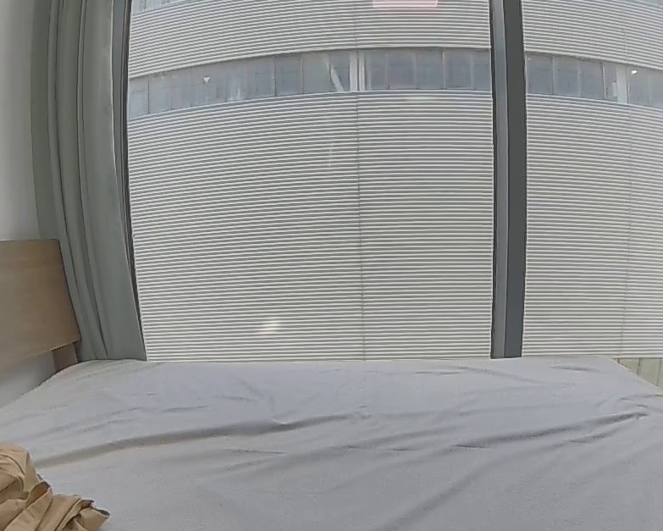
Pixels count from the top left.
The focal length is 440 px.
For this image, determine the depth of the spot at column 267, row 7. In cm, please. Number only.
161
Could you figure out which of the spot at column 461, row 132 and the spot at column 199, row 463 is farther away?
spot at column 461, row 132
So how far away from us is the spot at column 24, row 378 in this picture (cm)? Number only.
135
